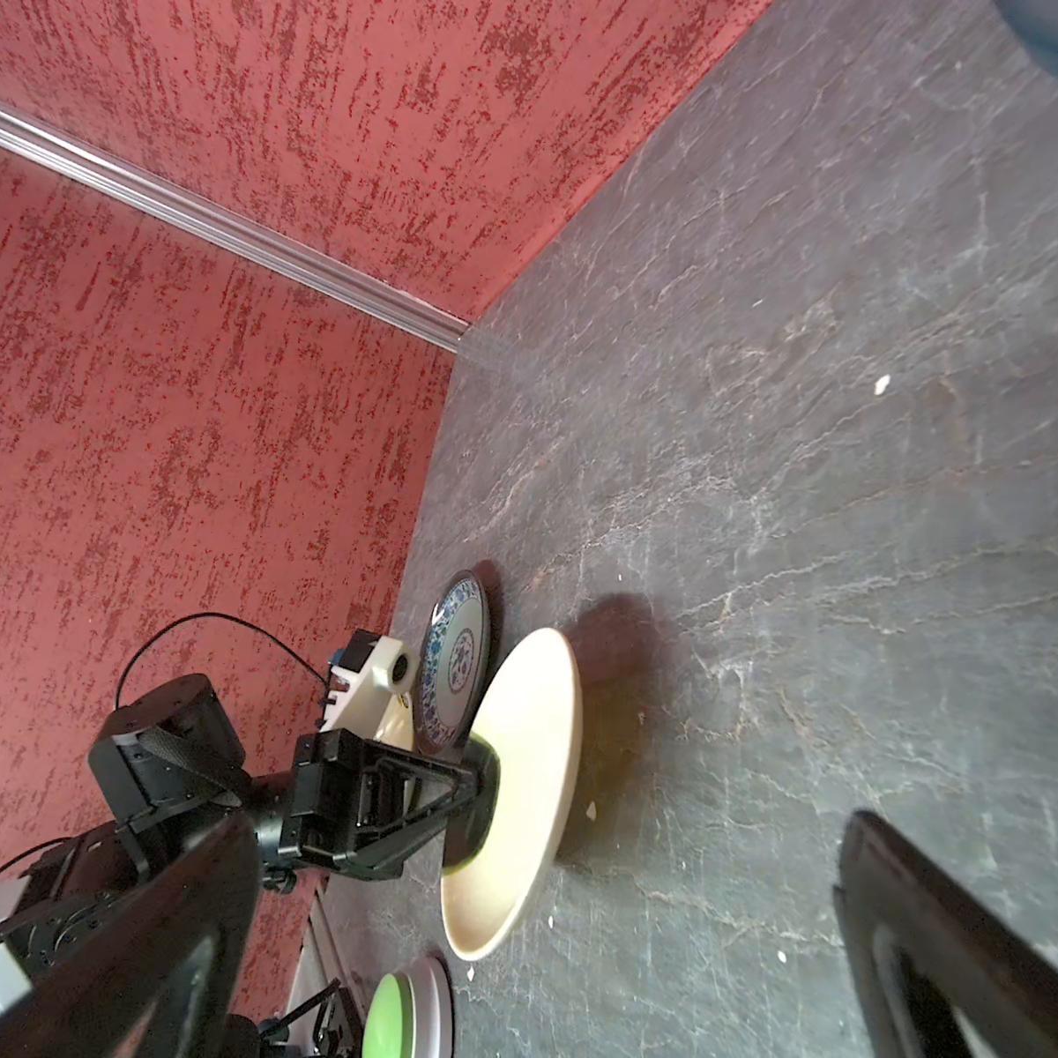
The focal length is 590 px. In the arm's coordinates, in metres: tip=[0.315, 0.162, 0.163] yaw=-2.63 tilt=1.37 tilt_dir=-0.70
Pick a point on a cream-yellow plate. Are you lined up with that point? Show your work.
Cream-yellow plate: pixel (528, 725)
Spot straight below the gripper: (1035, 917)
Error right in the image: about -0.215 m
Error up in the image: about 0.115 m
Image right, in the arm's axes = (cos(yaw), sin(yaw)) = (cos(-2.63), sin(-2.63)) = (-0.872, -0.490)
Image up, in the arm's axes = (-sin(yaw), cos(yaw)) = (0.490, -0.872)
Move = error right * image right + error up * image up = -0.215 * (-0.872, -0.490) + 0.115 * (0.490, -0.872) = (0.244, 0.005) m
Target = tip + move = (0.315, 0.162) + (0.244, 0.005) = (0.559, 0.167) m
Length of the move = sqrt(0.244^2 + 0.005^2) = 0.244 m
Lined up (within 0.02 m)? 0.244 >= 0.02, so no
